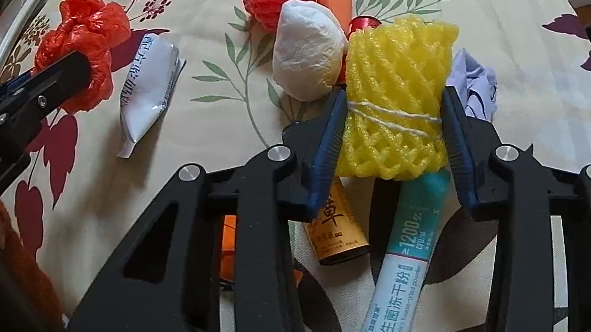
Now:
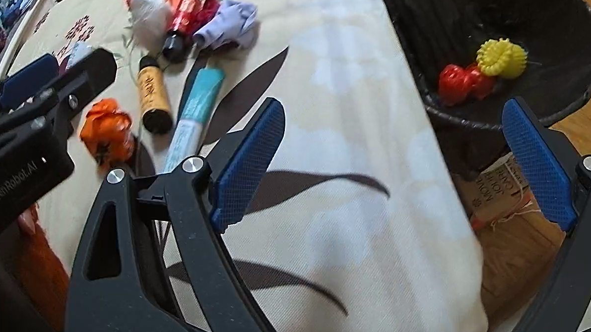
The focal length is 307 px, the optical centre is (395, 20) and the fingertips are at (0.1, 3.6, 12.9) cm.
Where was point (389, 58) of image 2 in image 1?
out of view
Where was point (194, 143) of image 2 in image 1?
[418, 289]
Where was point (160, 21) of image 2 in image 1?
[336, 69]
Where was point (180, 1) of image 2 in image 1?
[351, 23]
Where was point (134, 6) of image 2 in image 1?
[293, 34]
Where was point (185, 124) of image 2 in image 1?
[405, 265]
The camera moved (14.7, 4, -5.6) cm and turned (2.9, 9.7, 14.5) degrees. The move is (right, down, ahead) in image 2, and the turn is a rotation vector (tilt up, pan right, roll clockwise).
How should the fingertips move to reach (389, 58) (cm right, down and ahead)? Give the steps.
In image 1: out of view, so can't triangulate
Depth by eye ≈ 21.0 cm
Right of the camera = (x − centre x) × depth ÷ focal length = (389 − 395) × 21.0 ÷ 307 = -0.4 cm
Down from the camera = (y − centre y) × depth ÷ focal length = (58 − 20) × 21.0 ÷ 307 = 2.6 cm
From the fingertips = (right, down, depth) − fingertips = (-0.4, 2.6, 21.0) − (0.1, 3.6, 12.9) = (-0.5, -1.0, 8.1) cm
Between the fingers? no
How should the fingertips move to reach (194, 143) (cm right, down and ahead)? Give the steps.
In image 1: (418, 289)
Lens distortion: too large to triangulate
Depth by eye ≈ 14.7 cm
Right of the camera ≈ -12.2 cm
Down from the camera ≈ 7.5 cm
From the fingertips = (right, down, depth) − fingertips = (-12.2, 7.5, 14.7) − (0.1, 3.6, 12.9) = (-12.3, 3.9, 1.8) cm
Between the fingers? no
